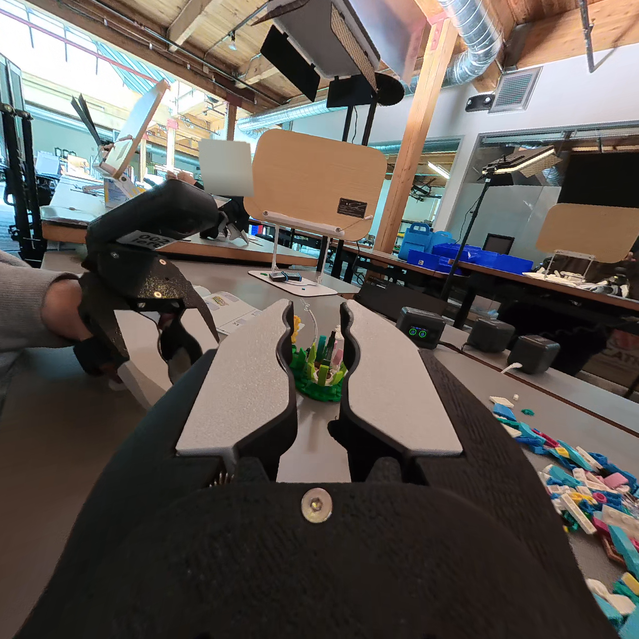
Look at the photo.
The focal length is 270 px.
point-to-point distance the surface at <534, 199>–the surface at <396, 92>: 2.31 metres
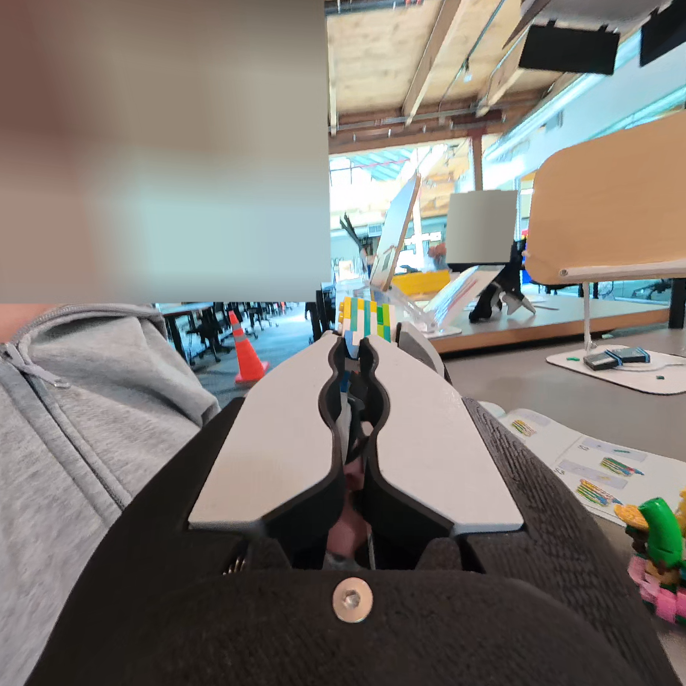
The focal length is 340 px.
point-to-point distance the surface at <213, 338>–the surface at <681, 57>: 6.01 metres
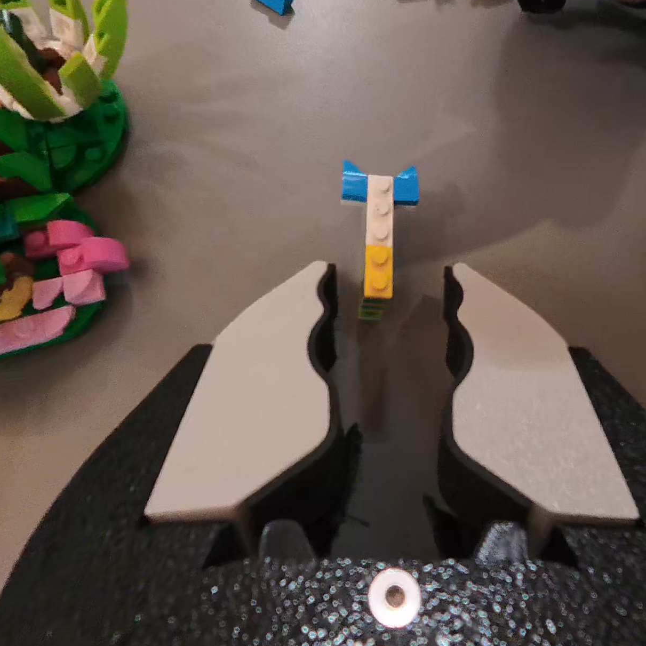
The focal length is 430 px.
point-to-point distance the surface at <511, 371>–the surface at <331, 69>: 0.15 metres
